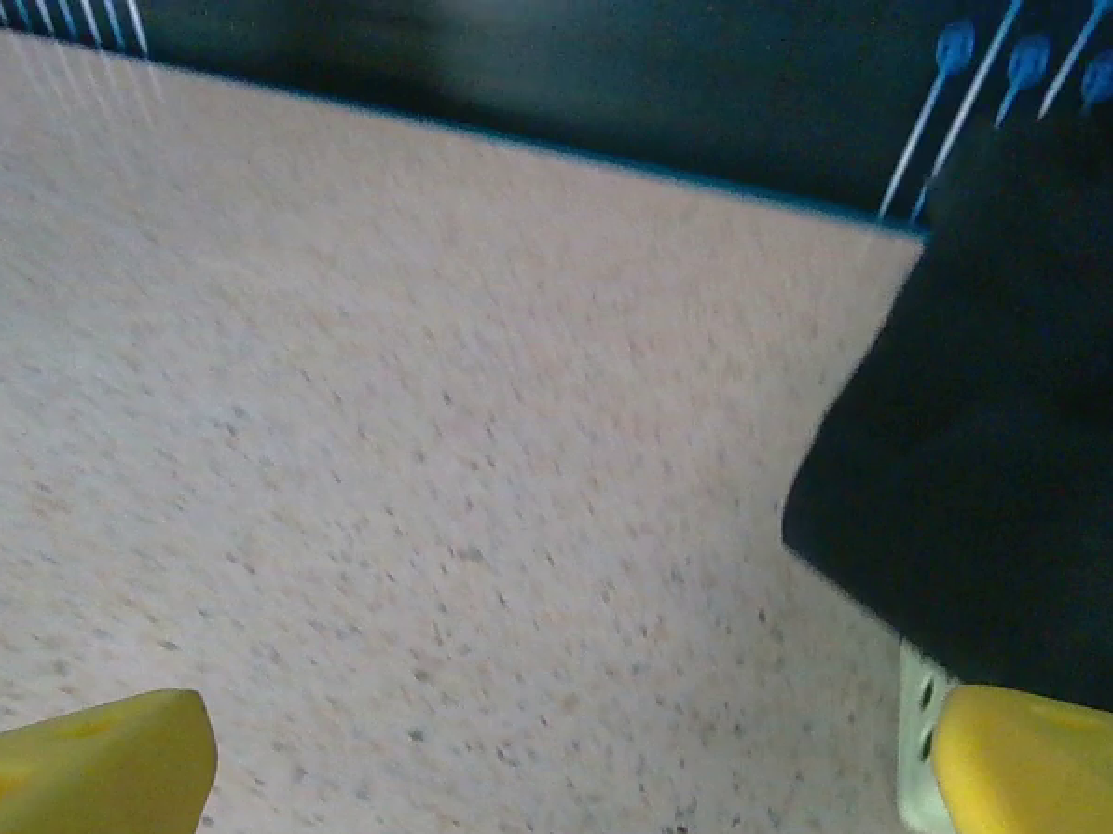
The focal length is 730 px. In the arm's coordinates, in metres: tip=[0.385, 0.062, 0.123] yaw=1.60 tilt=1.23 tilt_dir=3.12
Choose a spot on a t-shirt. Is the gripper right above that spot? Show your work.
T-shirt: at (1005, 409)
Going straight down, the gripper lands: below the picture
Offset right in the picture ≈ 0.098 m
Offset up in the picture ≈ 0.078 m
Picture right, in the arm's axes = (cos(yaw), sin(yaw)) = (cos(1.60), sin(1.60)) = (-0.029, 1.000)
Picture up, in the arm's axes = (-sin(yaw), cos(yaw)) = (-1.000, -0.029)
Move = offset right × picture right + offset up × picture up = 0.098 × (-0.029, 1.000) + 0.078 × (-1.000, -0.029) = (-0.081, 0.096) m
New position = tip + move = (0.385, 0.062) + (-0.081, 0.096) = (0.304, 0.158) m
Distance to move = √((-0.081)² + 0.096²) = 0.126 m
Lined up (within 0.02 m)? 0.126 ≥ 0.02, so no
